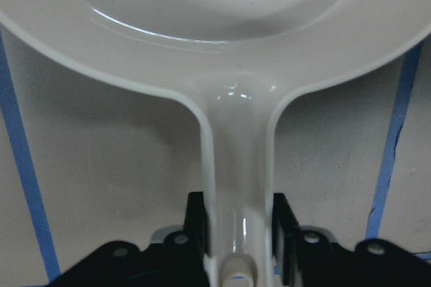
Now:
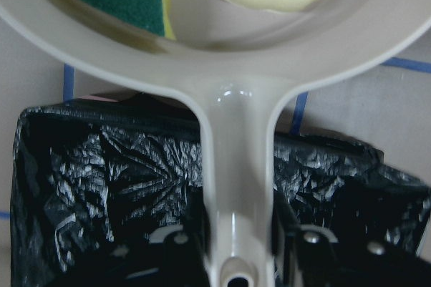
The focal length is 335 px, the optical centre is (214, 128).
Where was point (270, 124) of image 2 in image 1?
moved
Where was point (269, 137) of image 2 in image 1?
moved
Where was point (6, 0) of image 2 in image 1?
out of view
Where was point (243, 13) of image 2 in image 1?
out of view
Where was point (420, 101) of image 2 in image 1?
out of view
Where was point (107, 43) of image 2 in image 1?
out of view
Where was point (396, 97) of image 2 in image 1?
out of view
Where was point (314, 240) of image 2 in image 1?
on the gripper
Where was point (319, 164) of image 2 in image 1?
out of view
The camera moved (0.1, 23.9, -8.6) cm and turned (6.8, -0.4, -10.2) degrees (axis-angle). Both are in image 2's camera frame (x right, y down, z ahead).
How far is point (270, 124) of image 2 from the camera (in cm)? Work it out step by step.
Same point in image 1: it moved, so can't triangulate
Estimated depth ≈ 15.0 cm
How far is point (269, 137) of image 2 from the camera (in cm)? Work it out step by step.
Same point in image 1: it moved, so can't triangulate
Estimated depth ≈ 15.0 cm
